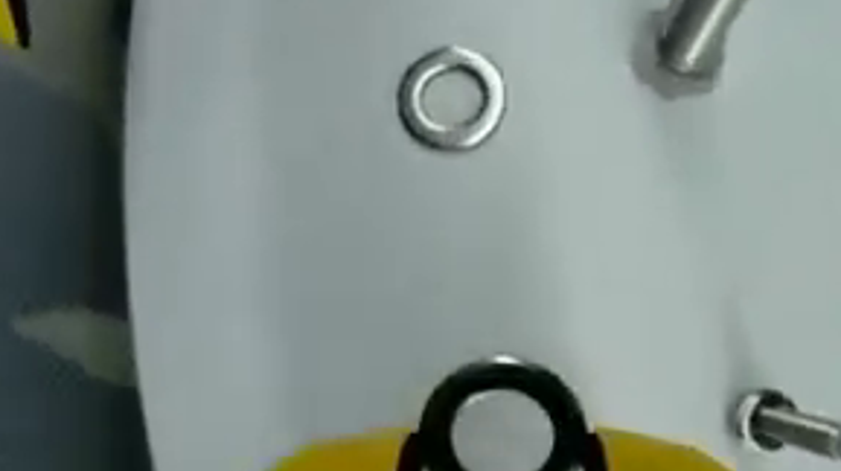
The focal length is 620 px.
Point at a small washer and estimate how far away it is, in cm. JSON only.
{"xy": [461, 138], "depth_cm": 20.5}
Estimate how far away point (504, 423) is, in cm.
18.1
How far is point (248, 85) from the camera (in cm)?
21.7
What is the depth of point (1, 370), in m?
0.15
